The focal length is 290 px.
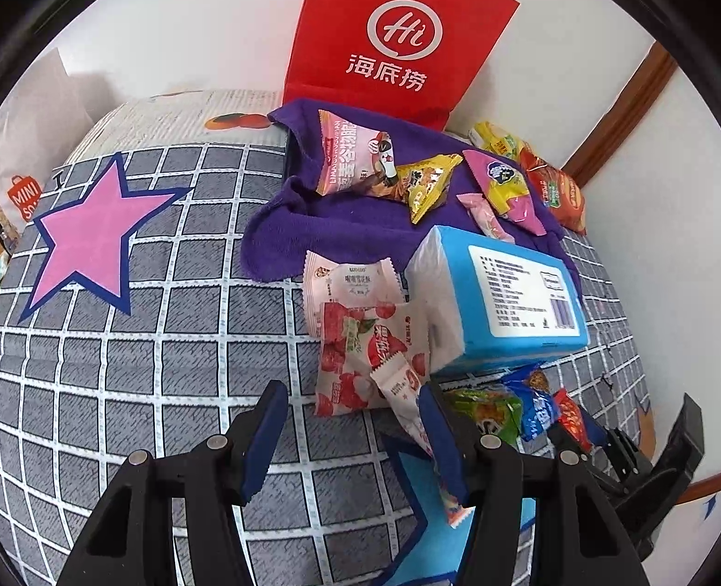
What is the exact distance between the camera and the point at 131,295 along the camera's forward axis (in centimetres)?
14.6

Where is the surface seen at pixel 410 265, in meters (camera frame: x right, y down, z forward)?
(0.037, -0.021, 0.211)

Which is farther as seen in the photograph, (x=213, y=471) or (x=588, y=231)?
(x=588, y=231)

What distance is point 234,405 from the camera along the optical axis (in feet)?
0.451

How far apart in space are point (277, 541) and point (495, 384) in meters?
0.188

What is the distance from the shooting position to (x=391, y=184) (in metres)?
0.236

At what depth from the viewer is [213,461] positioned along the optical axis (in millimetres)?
59

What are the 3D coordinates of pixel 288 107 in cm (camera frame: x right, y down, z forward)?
(-7.5, -20.0, 25.0)

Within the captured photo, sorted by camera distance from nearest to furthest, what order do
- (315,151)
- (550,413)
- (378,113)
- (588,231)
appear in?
1. (550,413)
2. (315,151)
3. (378,113)
4. (588,231)

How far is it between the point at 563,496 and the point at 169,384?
0.183 m

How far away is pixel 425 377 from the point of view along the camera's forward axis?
17.5 centimetres

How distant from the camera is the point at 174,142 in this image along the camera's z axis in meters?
0.229

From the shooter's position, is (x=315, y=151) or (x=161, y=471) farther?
(x=315, y=151)

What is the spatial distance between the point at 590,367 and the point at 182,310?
1.369ft

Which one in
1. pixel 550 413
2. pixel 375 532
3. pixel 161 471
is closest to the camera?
pixel 161 471

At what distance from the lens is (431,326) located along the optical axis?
178mm

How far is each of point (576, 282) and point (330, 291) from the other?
284 millimetres

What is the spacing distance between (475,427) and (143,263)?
21.8 cm

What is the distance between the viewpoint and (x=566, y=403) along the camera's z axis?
20.5cm

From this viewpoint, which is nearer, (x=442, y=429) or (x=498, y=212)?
(x=442, y=429)

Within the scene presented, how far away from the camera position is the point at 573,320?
18.7 cm

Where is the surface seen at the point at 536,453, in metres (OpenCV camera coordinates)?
(0.152, 0.132, 0.178)

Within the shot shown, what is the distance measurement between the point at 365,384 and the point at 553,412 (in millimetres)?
166
